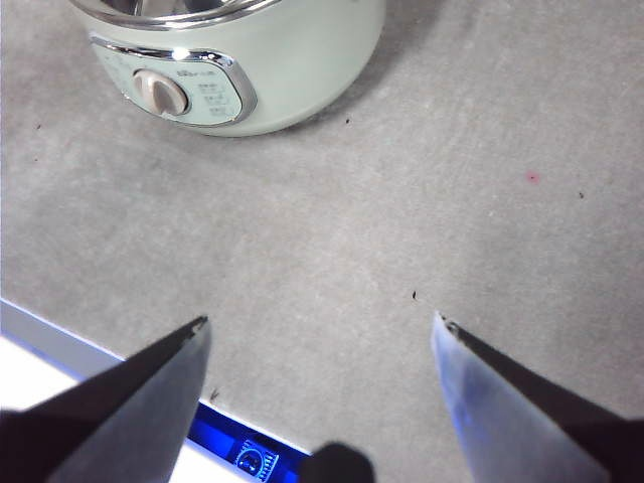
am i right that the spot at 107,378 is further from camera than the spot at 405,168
no
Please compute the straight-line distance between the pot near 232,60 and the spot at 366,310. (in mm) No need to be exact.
197
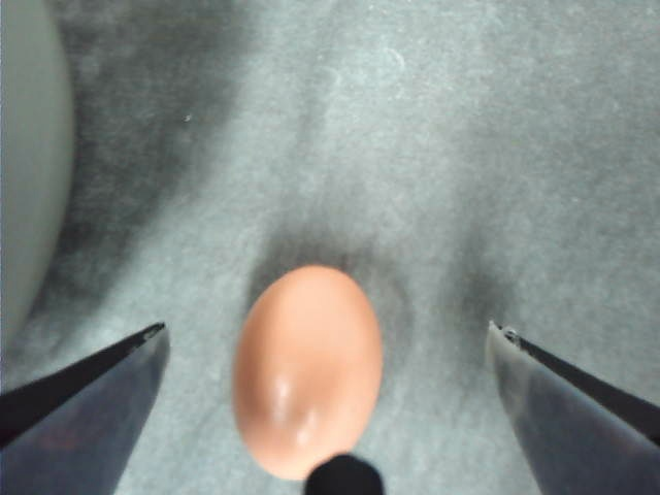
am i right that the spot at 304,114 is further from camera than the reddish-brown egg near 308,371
yes
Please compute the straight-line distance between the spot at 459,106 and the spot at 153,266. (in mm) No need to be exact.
125
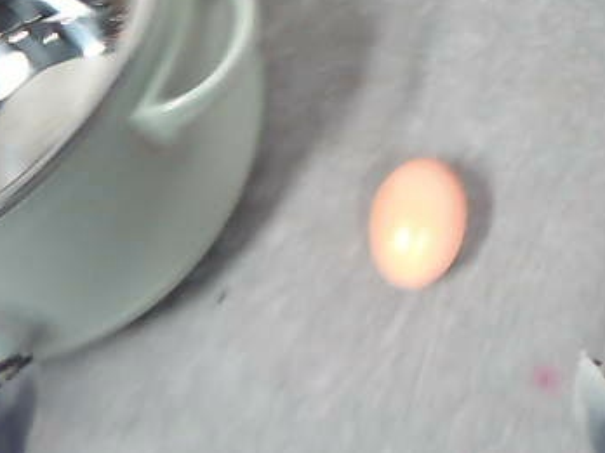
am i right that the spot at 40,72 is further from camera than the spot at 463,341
yes
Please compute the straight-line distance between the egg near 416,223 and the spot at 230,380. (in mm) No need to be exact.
118
